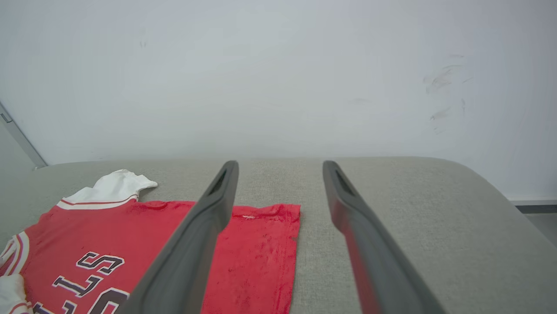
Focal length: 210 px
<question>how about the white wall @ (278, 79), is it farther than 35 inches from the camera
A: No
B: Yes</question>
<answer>A</answer>
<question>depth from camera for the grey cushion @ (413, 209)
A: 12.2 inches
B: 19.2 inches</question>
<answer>A</answer>
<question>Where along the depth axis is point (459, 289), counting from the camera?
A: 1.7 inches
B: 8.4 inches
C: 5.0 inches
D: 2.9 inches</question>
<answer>B</answer>
